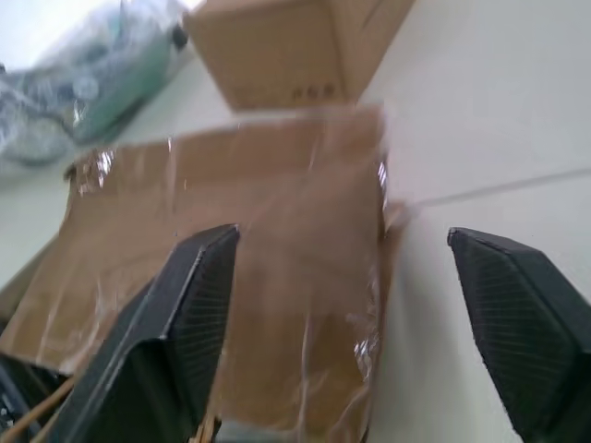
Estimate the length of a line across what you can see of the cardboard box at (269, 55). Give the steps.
Actual span: about 14.8 cm
Edges: (200, 55), (383, 55)
Apparent span = 383 - 200 = 183 px
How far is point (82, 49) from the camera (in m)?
0.392
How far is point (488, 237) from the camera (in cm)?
8.9
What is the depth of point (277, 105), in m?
0.290
